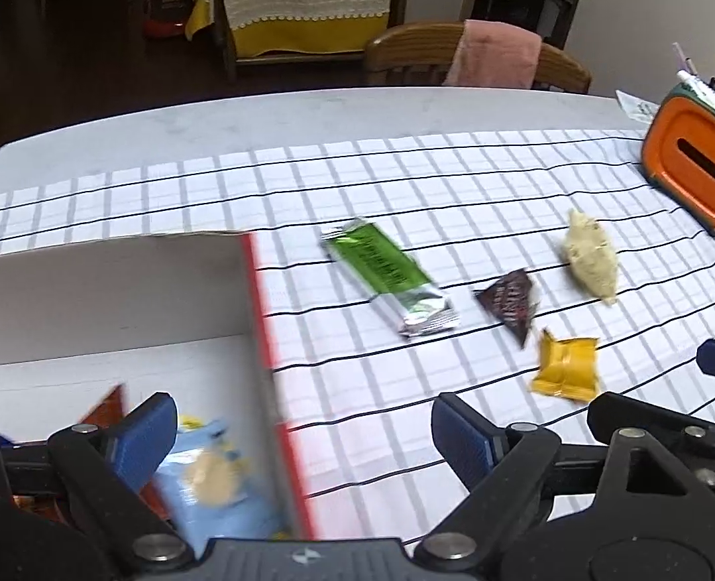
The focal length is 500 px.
What distance is the red-and-white cardboard box at 66,298 from the camera at? I need it in millimeters.
=> 285 millimetres
Let me know the depth of the orange holder at 709,171. I need it in millimeters.
=> 512 millimetres
What's the z-distance of the pale beige snack at 593,264 from the camera? I need it in millimeters.
=> 414 millimetres
Which is the more distant of the green bar at 386,281 and the surface at 439,94?
=> the surface at 439,94
The dark brown packet at 508,301 and the pink cloth at 497,52: which of them is farther from the lens?
=> the pink cloth
Depth to the yellow packet at 564,366, please. I need it in millimeters.
=> 366 millimetres
What's the distance to the surface at 209,122 from the camera position? I need it in millimeters.
=> 537 millimetres
